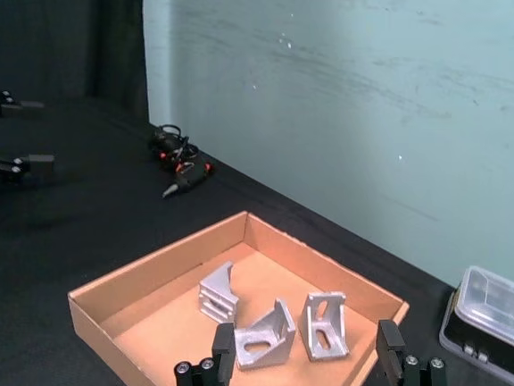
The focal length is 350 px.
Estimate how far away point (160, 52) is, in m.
1.013
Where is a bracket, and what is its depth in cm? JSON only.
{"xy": [327, 326], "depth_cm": 32.1}
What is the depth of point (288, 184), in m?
0.883
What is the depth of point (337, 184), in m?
0.790
